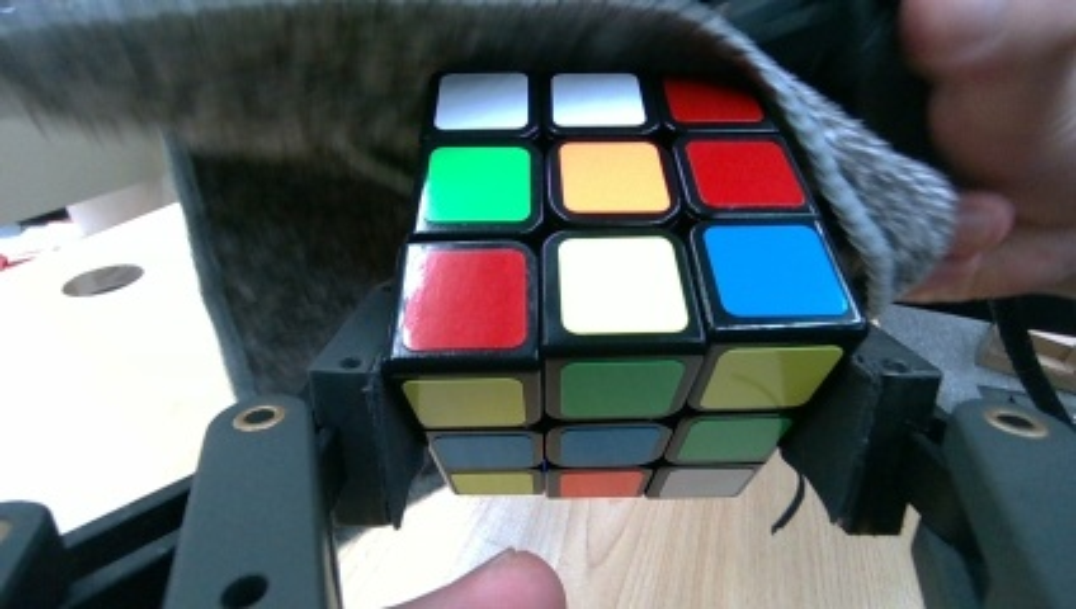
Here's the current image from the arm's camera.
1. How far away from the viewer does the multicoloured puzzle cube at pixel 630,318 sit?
7.3 centimeters
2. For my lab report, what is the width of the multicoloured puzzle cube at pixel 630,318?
6.1 centimeters
